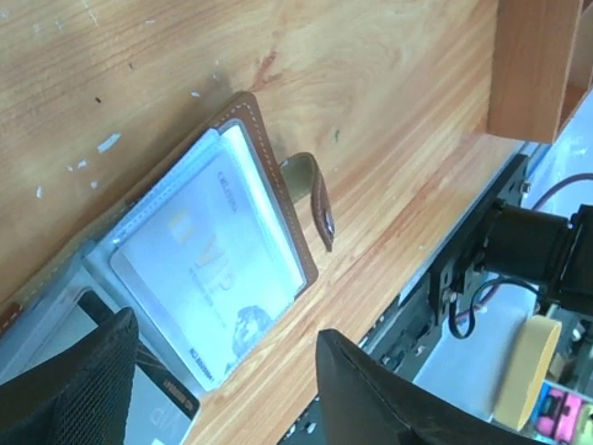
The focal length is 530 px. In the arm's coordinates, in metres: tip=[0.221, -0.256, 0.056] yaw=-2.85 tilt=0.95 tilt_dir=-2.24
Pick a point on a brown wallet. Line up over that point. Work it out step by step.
Brown wallet: pixel (292, 175)
Where the gripper would land: (142, 293)
Offset right in the picture ≈ 0.076 m
Offset up in the picture ≈ 0.027 m
Picture right, in the arm's axes = (cos(yaw), sin(yaw)) = (cos(-2.85), sin(-2.85)) = (-0.958, -0.287)
Picture up, in the arm's axes = (-sin(yaw), cos(yaw)) = (0.287, -0.958)
Move = offset right × picture right + offset up × picture up = 0.076 × (-0.958, -0.287) + 0.027 × (0.287, -0.958) = (-0.065, -0.048) m
Goal = tip + move = (0.221, -0.256) + (-0.065, -0.048) = (0.156, -0.304) m
Length of the move = √((-0.065)² + (-0.048)²) = 0.081 m
Already lined up (within 0.02 m)? 0.081 ≥ 0.02, so no
